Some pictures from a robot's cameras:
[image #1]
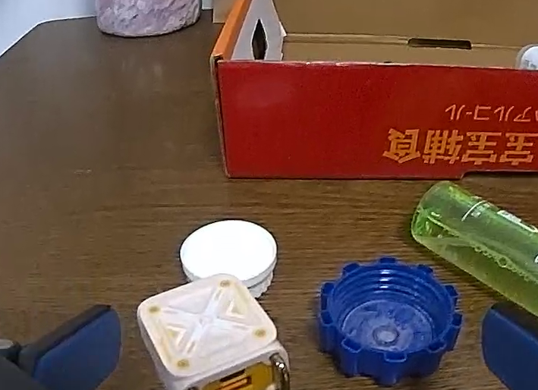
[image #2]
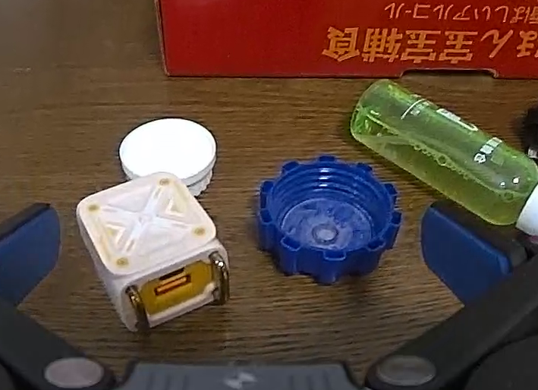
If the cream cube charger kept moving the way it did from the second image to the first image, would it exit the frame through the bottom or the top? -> The bottom
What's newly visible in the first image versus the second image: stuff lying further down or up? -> Up
